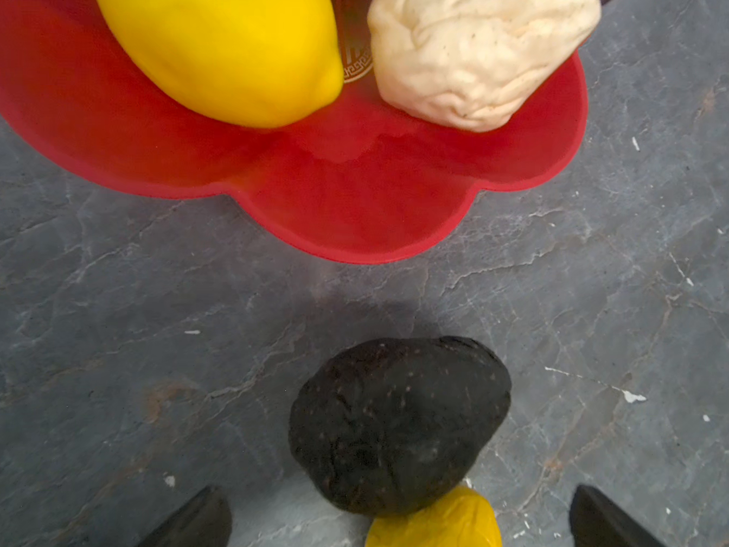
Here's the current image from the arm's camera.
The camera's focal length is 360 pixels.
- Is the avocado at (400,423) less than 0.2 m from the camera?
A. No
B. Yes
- B
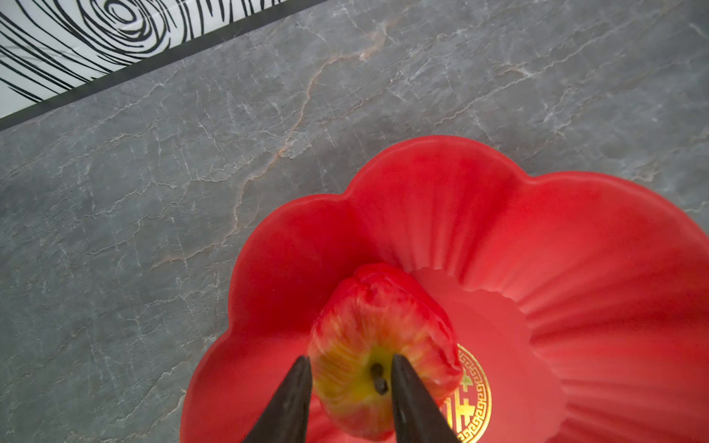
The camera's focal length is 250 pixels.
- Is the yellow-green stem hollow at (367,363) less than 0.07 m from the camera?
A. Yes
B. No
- B
